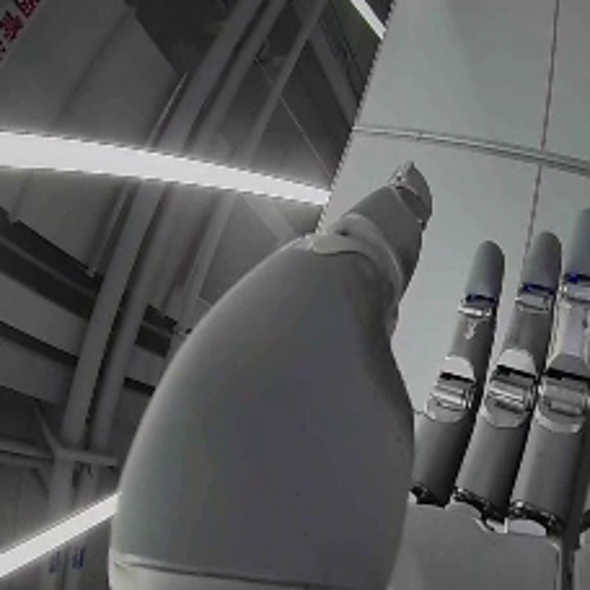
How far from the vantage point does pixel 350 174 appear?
143.6 centimetres

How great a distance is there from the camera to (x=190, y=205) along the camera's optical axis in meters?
2.59

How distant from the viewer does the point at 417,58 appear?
1.40m

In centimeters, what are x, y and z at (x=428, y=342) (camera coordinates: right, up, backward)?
(44.6, -13.0, -111.0)

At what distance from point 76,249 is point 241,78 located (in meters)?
1.42

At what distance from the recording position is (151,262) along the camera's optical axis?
2.17m

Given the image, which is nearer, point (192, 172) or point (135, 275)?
point (192, 172)

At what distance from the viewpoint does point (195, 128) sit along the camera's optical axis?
2.28 m

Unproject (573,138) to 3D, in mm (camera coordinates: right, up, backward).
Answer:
(975, 474, -939)

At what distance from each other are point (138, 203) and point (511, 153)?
1.92 meters

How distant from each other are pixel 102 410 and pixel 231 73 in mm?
1937

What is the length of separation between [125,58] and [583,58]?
2459 millimetres

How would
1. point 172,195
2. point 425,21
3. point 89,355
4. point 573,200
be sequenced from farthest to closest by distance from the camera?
1. point 172,195
2. point 89,355
3. point 425,21
4. point 573,200

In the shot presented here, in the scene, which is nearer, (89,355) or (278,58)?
(89,355)

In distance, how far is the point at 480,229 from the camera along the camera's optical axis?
1087mm

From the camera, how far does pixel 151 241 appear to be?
217.1 centimetres

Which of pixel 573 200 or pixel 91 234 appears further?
pixel 91 234

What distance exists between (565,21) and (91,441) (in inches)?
119.77

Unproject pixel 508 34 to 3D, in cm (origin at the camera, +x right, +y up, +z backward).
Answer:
(87.1, 92.9, -115.9)

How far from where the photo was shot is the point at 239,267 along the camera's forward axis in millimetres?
2923

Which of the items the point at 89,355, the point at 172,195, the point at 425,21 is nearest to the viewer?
the point at 425,21

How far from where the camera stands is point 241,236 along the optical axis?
2.87 meters

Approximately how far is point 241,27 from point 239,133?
0.66 meters
